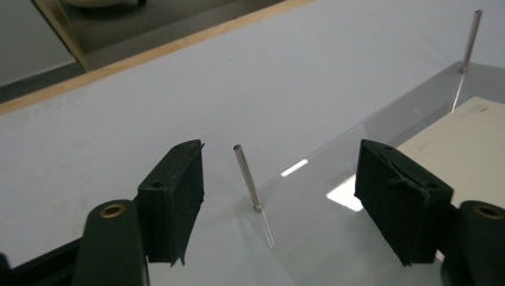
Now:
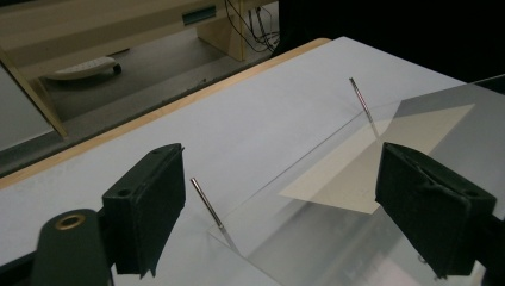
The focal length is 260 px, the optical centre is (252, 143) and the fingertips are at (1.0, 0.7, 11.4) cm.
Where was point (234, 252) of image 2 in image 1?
[262, 239]
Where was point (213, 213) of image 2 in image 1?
[252, 189]
